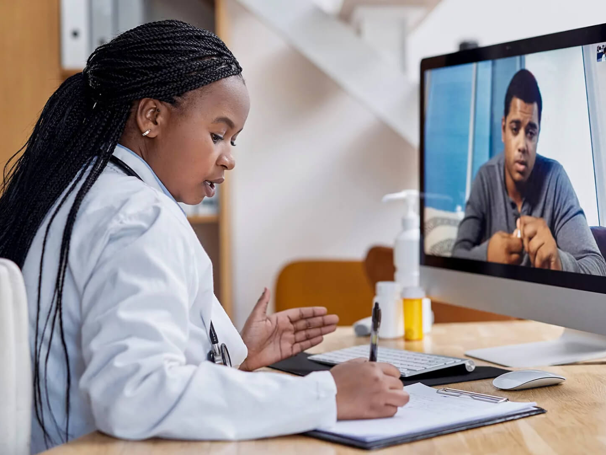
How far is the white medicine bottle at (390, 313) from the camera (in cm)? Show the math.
Edge pixels: (386, 281), (389, 339)
Actual size: about 12.1 cm
Size in pixels = sqrt((389 - 386)^2 + (339 - 281)^2) = 58 px
Focal length: about 720 px
Distance from the camera = focal length * actual size / size in pixels = 720 * 12.1 / 58 = 150.2 cm
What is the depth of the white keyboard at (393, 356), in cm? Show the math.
Edge pixels: (308, 358), (474, 367)
Actual size: about 28.7 cm
Size in pixels = sqrt((474 - 308)^2 + (367 - 358)^2) = 166 px
Distance from the camera = focal length * actual size / size in pixels = 720 * 28.7 / 166 = 124.5 cm
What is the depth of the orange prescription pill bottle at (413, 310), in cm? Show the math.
Edge pixels: (413, 285), (413, 341)
Actual size: about 11.3 cm
Size in pixels = 341 - 285 = 56 px
Distance from the camera = focal length * actual size / size in pixels = 720 * 11.3 / 56 = 145.3 cm
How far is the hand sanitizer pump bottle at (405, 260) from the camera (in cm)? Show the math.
Edge pixels: (407, 189), (424, 333)
Actual size: about 32.1 cm
Size in pixels = sqrt((424 - 407)^2 + (333 - 189)^2) = 145 px
Distance from the camera = focal length * actual size / size in pixels = 720 * 32.1 / 145 = 159.4 cm
